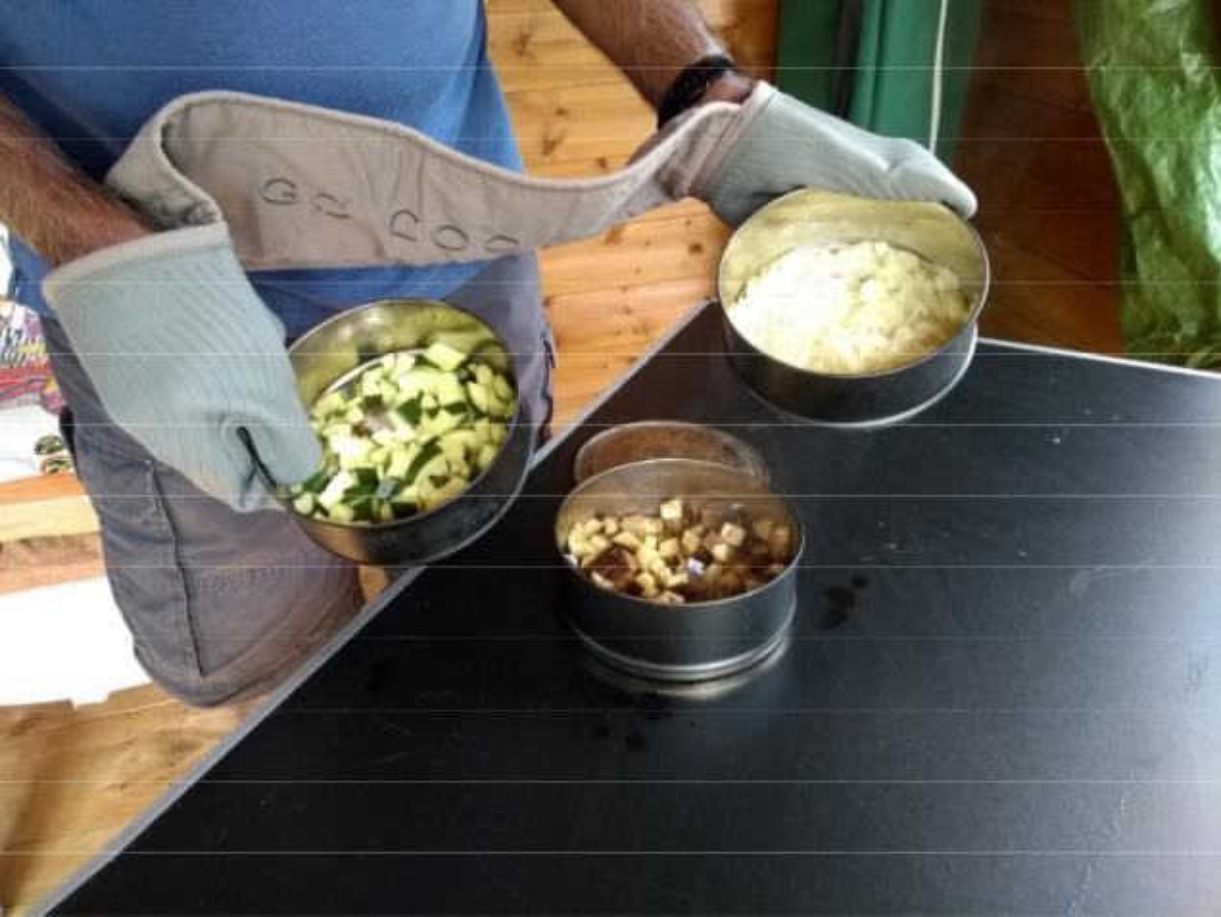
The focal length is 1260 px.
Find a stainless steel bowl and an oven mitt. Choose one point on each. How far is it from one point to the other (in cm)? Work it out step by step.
Stainless steel bowl: pixel (851, 227), depth ≈ 95.1 cm
Oven mitt: pixel (467, 198), depth ≈ 74.5 cm
Difference in the image plane ≈ 26.7 cm
Depth difference = 95.1 - 74.5 = 20.6 cm
Distance = √(difference in the image plane² + depth difference²) = √(26.7² + 20.6²) = 33.7 cm
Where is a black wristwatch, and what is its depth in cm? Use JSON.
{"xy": [694, 85], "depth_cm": 91.5}
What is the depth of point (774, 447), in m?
0.975
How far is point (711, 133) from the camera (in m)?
0.824
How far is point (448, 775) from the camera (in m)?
0.772
